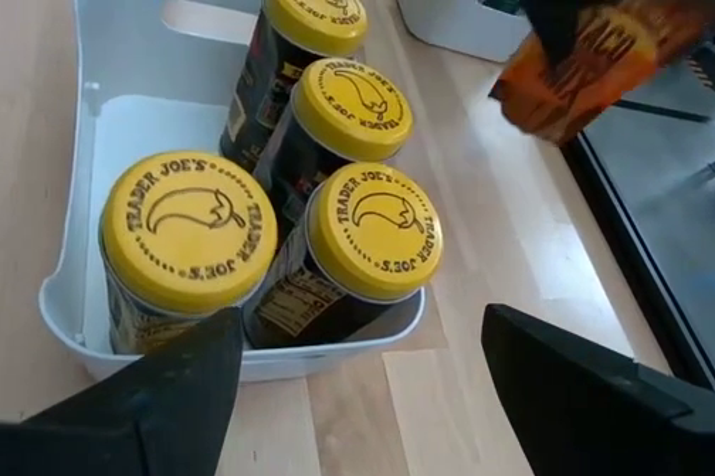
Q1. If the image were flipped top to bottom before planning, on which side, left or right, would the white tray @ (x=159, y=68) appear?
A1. Left.

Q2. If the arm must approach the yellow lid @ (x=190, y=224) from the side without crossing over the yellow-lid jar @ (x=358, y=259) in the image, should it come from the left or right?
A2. Left.

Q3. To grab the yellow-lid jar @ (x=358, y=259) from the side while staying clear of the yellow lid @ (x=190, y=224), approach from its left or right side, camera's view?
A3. Right.

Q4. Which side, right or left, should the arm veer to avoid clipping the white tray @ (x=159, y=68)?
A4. Right.

